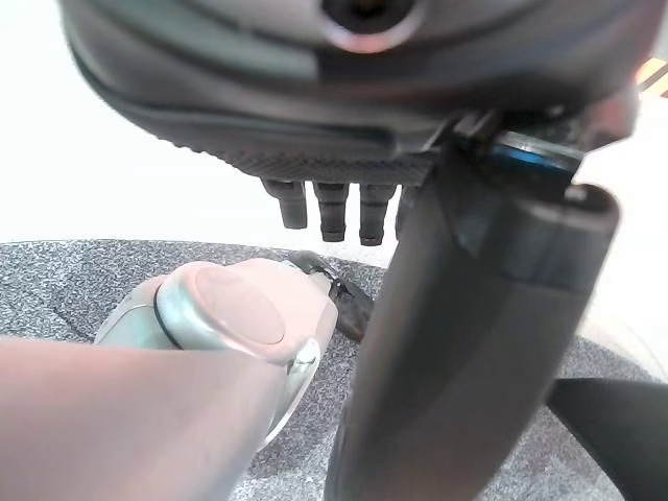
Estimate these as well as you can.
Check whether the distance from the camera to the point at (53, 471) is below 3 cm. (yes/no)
No.
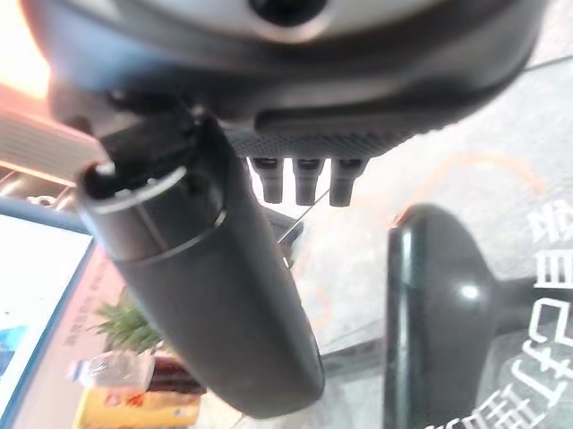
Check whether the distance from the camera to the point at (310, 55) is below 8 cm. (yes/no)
Yes.
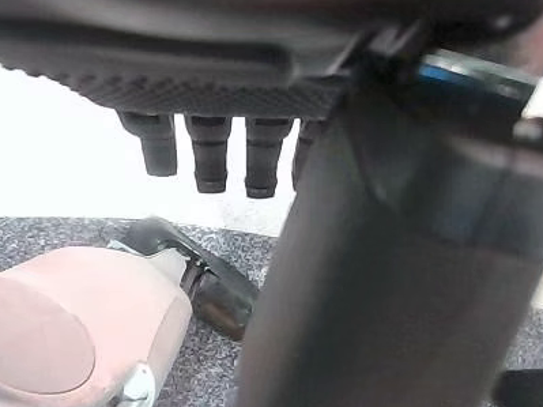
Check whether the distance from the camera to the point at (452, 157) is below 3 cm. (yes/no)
No.
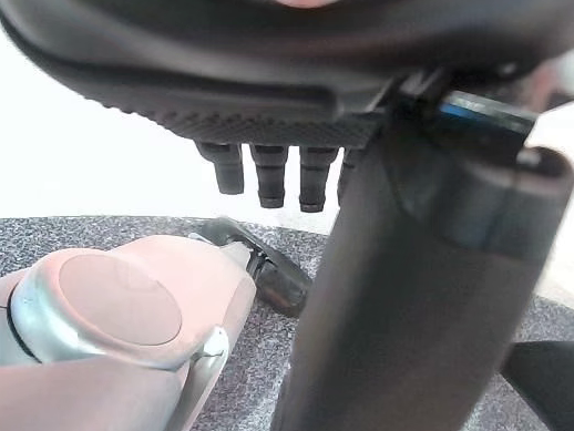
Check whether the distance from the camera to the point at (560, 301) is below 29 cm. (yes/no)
No.
